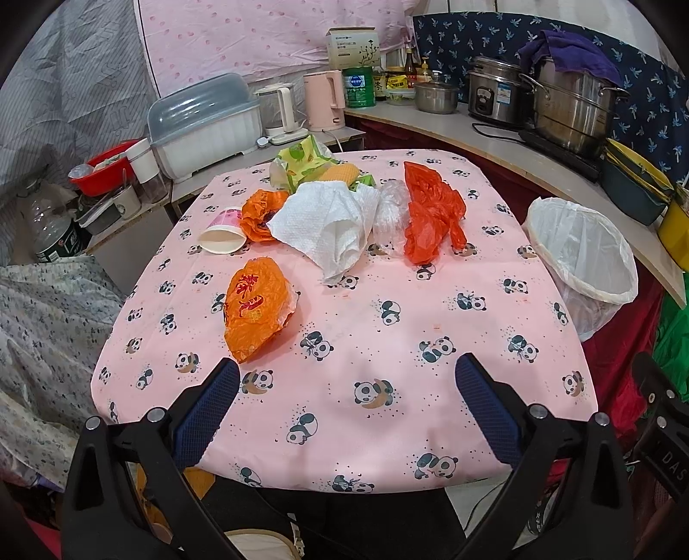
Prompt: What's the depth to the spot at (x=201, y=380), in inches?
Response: It's roughly 9.8 inches from the lens.

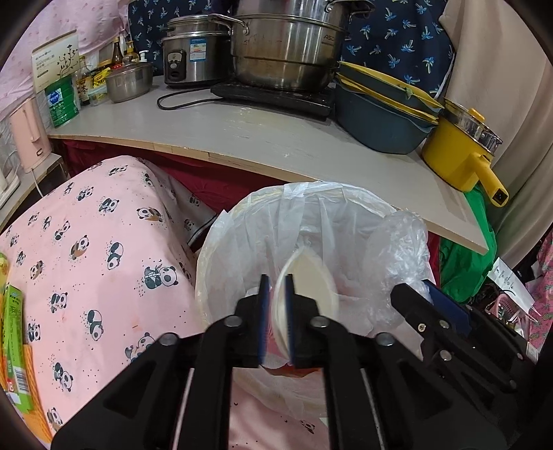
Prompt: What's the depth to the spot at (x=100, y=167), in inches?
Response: It's roughly 11.1 inches from the lens.

